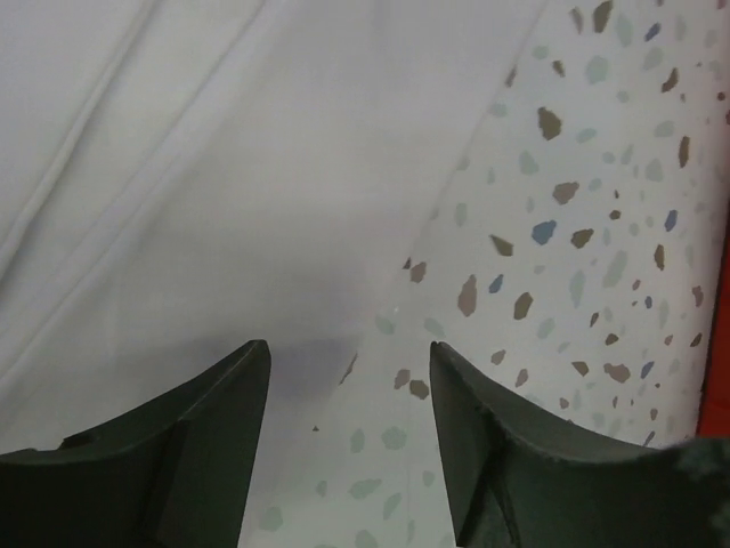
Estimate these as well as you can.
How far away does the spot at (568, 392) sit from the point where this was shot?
The camera is 10.7 in from the spot at (568, 392).
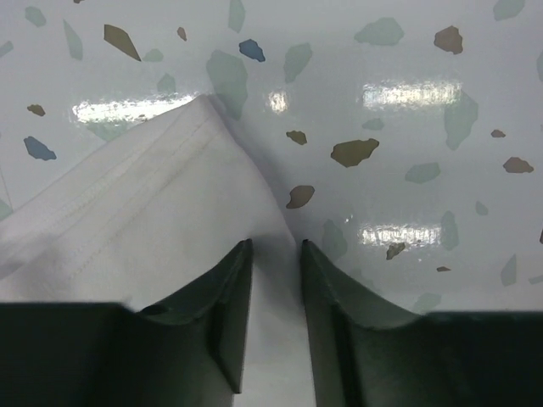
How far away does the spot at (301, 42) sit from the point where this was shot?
The camera is 5.0 in from the spot at (301, 42).
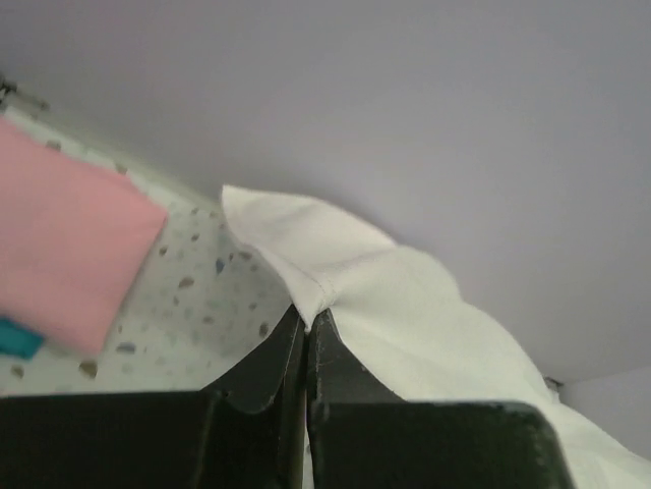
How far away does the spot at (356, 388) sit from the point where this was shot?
The camera is 2.9 in from the spot at (356, 388).
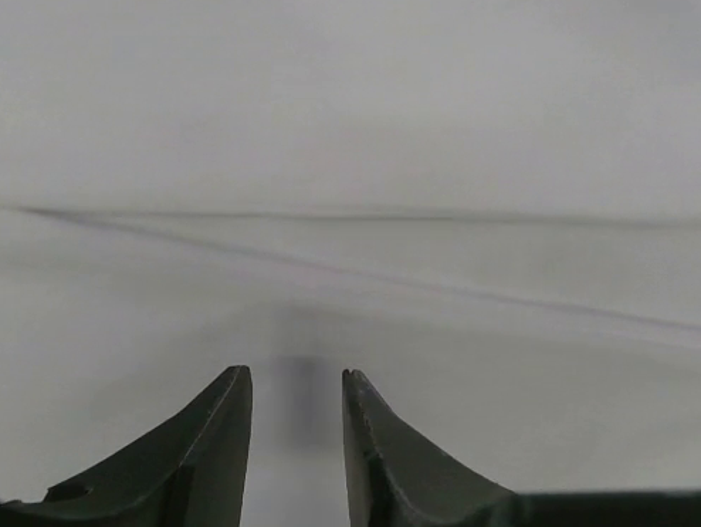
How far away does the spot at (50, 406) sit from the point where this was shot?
The camera is 7.1 in from the spot at (50, 406).
